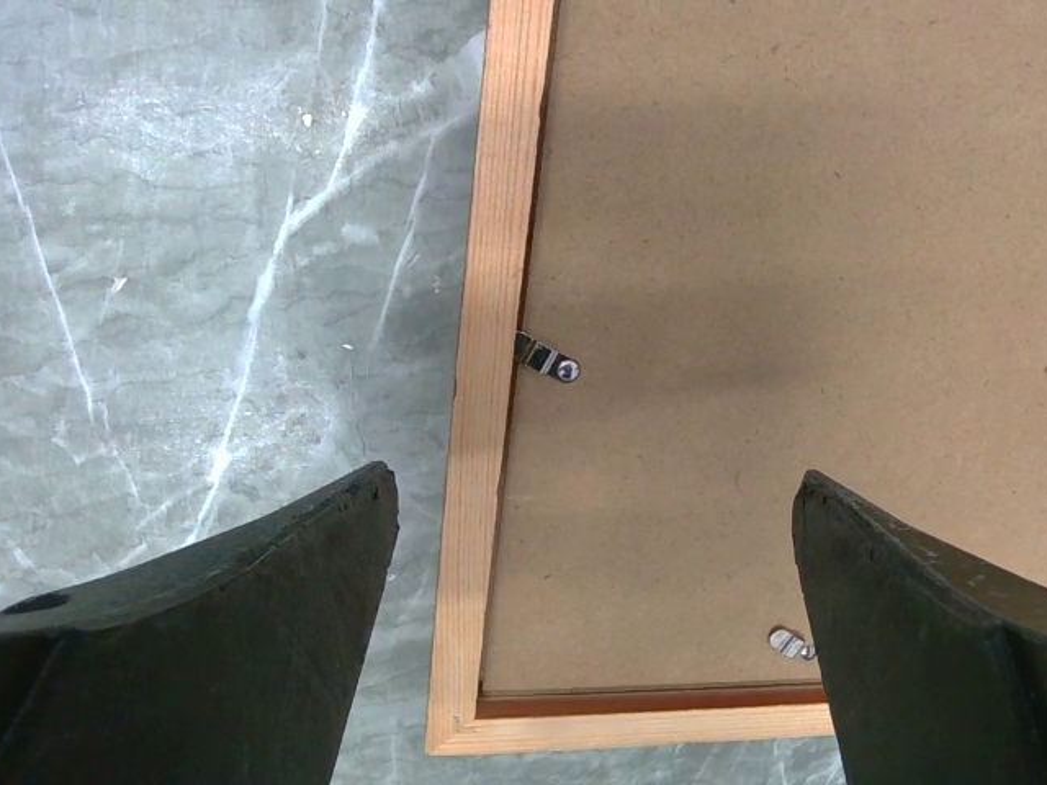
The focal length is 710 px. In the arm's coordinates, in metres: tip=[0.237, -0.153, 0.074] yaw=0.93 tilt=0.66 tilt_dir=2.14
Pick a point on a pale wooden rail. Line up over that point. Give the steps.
Pale wooden rail: pixel (496, 326)
Where the gripper would land: (545, 398)
Offset right in the image ≈ -0.014 m
Offset up in the image ≈ 0.023 m
Image right, in the arm's axes = (cos(yaw), sin(yaw)) = (cos(0.93), sin(0.93)) = (0.598, 0.802)
Image up, in the arm's axes = (-sin(yaw), cos(yaw)) = (-0.802, 0.598)
Move = offset right * image right + offset up * image up = -0.014 * (0.598, 0.802) + 0.023 * (-0.802, 0.598) = (-0.027, 0.003) m
Goal = tip + move = (0.237, -0.153) + (-0.027, 0.003) = (0.210, -0.150) m
Distance to move = sqrt((-0.027)^2 + 0.003^2) = 0.027 m
Already lined up (within 0.02 m)? 0.027 >= 0.02, so no
